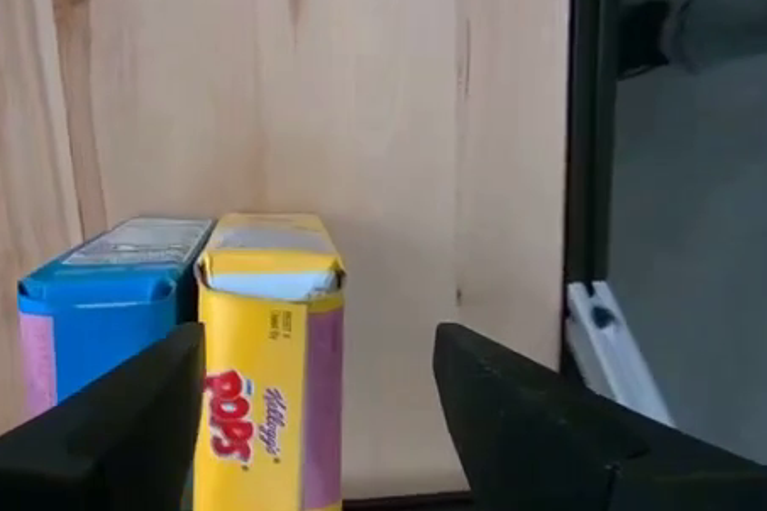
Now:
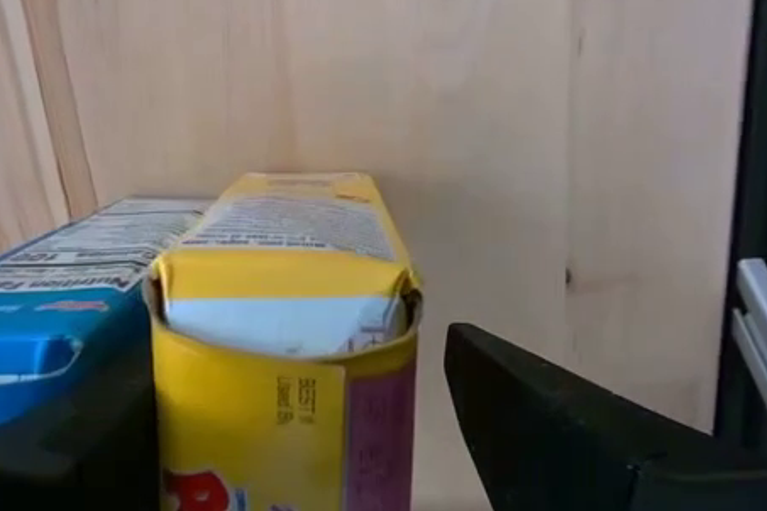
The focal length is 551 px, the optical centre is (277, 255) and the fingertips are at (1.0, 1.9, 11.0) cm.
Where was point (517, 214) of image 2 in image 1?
[421, 246]
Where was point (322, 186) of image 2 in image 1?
[287, 221]
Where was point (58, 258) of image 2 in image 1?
[120, 247]
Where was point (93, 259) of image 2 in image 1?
[146, 248]
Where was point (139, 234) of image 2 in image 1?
[167, 236]
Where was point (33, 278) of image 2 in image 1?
[114, 256]
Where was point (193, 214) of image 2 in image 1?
[199, 227]
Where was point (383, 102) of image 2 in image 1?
[329, 163]
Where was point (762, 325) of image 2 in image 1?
[581, 328]
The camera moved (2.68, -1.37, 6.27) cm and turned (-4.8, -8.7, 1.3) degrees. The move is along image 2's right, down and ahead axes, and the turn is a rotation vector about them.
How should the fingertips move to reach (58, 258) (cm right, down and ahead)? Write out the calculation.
In image 1: (120, 247)
Lens distortion: small
With the camera's turn undone = (120, 247) rotated by (4.8, 8.7, -1.3) degrees = (206, 204)
Disparity in x = 206 - 58 = 148 px
Pixels from centre = 206 - 277 = -71 px
Depth = (focal length * move right - pixels from centre * move ahead) / disparity = (551 * 2.68 - (-71) * 6.27) / 148 = (1476.68 - (-445.17)) / 148 = 1921.85 / 148 = 13.0 cm
Right of the camera = (x - centre x) * depth / focal length = (58 - 277) * 13.0 / 551 = -5.2 cm
Down from the camera = (y - centre y) * depth / focal length = (258 - 255) * 13.0 / 551 = 0.1 cm
From the fingertips = (right, down, depth) - fingertips = (-5.2, 0.1, 13.0) - (1.0, 1.9, 11.0) = (-6.2, -1.8, 2.0) cm
If I closed now, would that point be between the fingertips? no
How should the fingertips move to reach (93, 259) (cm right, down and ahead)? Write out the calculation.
In image 1: (146, 248)
Lens distortion: small
With the camera's turn undone = (146, 248) rotated by (4.8, 8.7, -1.3) degrees = (231, 204)
Disparity in x = 231 - 93 = 138 px
Pixels from centre = 231 - 277 = -46 px
Depth = (focal length * move right - pixels from centre * move ahead) / disparity = (551 * 2.68 - (-46) * 6.27) / 138 = (1476.68 - (-288.42)) / 138 = 1765.1 / 138 = 12.8 cm
Right of the camera = (x - centre x) * depth / focal length = (93 - 277) * 12.8 / 551 = -4.3 cm
Down from the camera = (y - centre y) * depth / focal length = (259 - 255) * 12.8 / 551 = 0.1 cm
From the fingertips = (right, down, depth) - fingertips = (-4.3, 0.1, 12.8) - (1.0, 1.9, 11.0) = (-5.3, -1.8, 1.8) cm
If I closed now, would that point be between the fingertips? no
